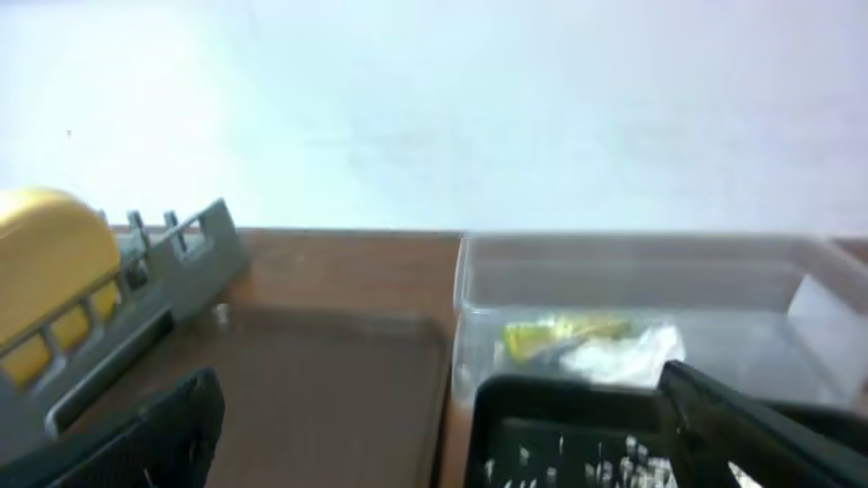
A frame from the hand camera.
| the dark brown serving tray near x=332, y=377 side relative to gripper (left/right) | Left |
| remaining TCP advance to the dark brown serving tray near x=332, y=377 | 24.7 centimeters |
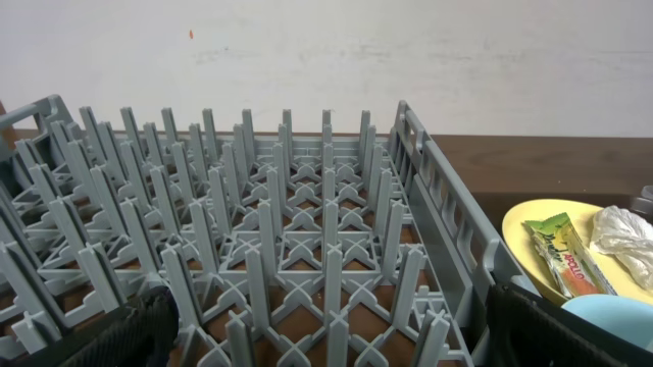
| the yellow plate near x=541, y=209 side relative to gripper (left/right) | Right |
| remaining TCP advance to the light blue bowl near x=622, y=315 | 9.4 centimeters |
